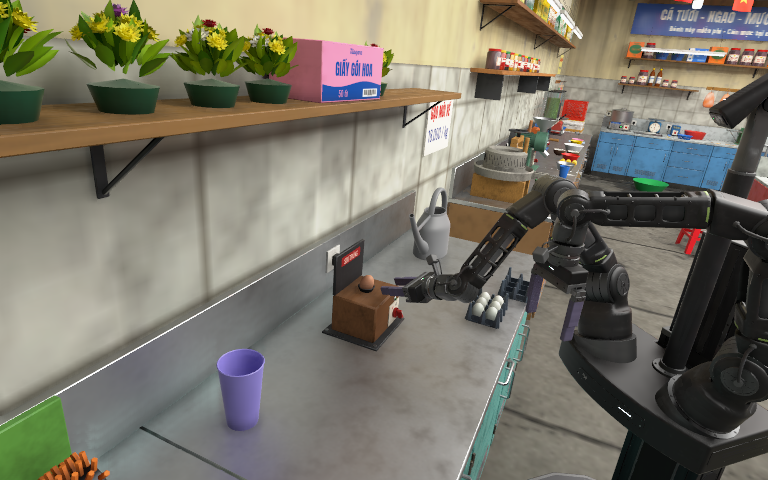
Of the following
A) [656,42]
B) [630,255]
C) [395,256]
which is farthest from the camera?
[656,42]

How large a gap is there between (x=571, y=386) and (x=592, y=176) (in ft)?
21.14

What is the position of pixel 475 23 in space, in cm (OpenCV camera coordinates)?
(54.4, -128.7, 280.2)

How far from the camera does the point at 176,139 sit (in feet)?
3.28

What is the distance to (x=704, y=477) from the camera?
4.199ft

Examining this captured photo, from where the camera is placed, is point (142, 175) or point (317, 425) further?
point (317, 425)

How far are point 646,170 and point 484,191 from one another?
238.35 inches

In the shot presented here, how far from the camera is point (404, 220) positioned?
2.34 m

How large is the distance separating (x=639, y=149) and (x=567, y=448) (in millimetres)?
7005

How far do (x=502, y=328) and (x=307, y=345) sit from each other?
653 mm

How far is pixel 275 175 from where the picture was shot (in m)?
1.34

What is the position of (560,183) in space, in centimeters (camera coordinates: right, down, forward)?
(43.6, -14.0, 116.5)

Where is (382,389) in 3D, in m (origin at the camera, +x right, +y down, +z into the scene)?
(-0.004, 0.394, 1.244)

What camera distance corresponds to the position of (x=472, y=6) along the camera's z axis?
8.781 ft

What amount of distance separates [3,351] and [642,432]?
50.90 inches

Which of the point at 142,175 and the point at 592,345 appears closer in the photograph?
the point at 142,175

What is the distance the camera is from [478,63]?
3059 millimetres

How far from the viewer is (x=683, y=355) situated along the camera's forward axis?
1.19m

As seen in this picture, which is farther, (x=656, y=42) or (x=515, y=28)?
(x=656, y=42)

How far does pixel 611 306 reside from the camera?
49.68 inches

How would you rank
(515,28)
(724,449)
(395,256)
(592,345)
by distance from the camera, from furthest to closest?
(515,28), (395,256), (592,345), (724,449)

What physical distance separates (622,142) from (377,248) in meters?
7.23

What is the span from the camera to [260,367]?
1032 mm
